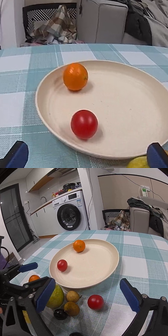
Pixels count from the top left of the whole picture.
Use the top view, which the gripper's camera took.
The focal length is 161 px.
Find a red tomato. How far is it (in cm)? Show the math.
Location: (84, 123)
Opposite edges: (77, 111), (91, 137)
Size in the image = sqrt((91 - 77)^2 + (137 - 111)^2) = 30 px
Actual size: about 3.2 cm
Depth = focal length * actual size / size in the image = 161 * 3.2 / 30 = 17.2 cm
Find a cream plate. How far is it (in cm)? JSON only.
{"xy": [130, 141], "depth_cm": 18.5}
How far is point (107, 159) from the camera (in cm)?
16.7
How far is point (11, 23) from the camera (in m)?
0.94
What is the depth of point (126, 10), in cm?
83.5
